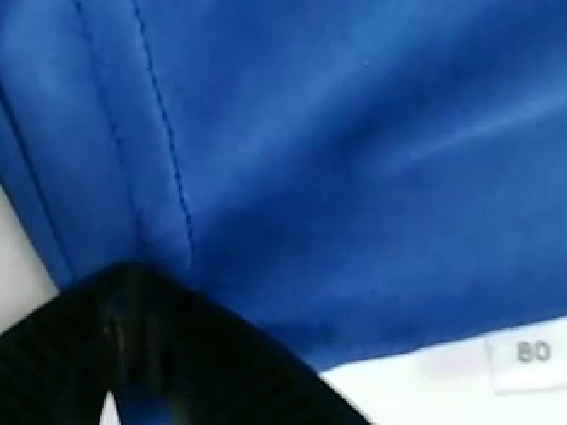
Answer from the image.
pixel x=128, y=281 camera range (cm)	12
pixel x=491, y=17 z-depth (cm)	12
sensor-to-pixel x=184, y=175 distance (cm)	13
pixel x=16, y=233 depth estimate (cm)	13
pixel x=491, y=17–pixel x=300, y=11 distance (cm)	3
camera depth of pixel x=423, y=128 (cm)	13
